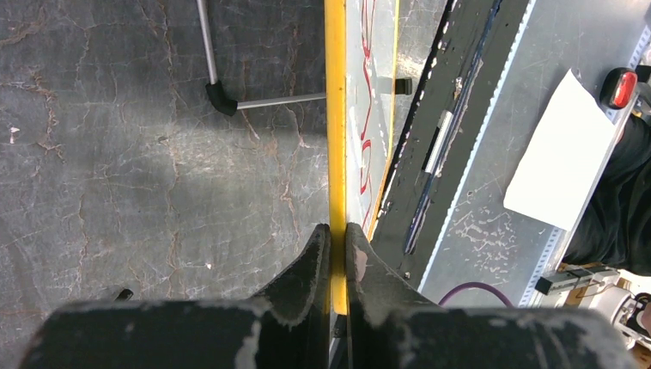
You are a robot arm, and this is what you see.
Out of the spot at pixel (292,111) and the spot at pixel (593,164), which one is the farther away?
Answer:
The spot at pixel (593,164) lies farther out.
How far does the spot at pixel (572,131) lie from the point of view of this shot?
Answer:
Roughly 563mm.
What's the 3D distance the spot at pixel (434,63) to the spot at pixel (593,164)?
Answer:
About 500mm, straight-line.
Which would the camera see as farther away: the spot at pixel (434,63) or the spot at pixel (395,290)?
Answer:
It would be the spot at pixel (434,63).
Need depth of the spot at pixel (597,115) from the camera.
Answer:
Around 598mm.
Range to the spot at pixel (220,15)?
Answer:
Around 240mm.
